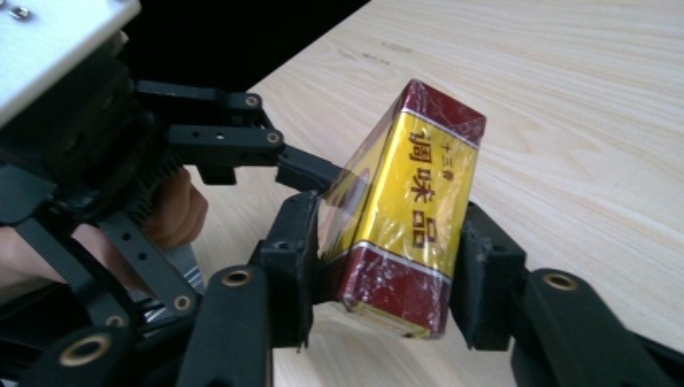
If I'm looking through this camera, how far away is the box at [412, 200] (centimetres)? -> Depth: 8.1 cm.
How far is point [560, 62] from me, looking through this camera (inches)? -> Maybe 10.7 in.
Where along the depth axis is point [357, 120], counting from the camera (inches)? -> Depth: 13.0 in.
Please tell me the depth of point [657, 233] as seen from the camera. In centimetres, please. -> It's roughly 17.2 cm from the lens.
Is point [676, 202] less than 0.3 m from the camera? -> Yep.
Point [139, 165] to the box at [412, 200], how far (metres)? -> The distance is about 0.119 m.
